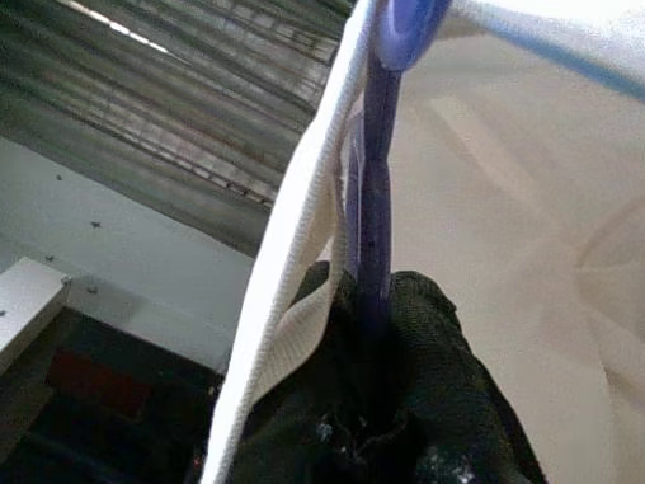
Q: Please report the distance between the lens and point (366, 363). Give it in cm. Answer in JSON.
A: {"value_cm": 6.8}
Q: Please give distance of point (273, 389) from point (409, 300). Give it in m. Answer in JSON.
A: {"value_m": 0.024}
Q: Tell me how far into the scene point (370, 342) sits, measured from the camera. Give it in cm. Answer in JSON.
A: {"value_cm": 7.2}
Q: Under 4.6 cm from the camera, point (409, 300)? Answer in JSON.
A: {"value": false}
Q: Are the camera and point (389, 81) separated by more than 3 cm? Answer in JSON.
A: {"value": true}
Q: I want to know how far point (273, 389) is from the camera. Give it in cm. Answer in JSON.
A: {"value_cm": 6.5}
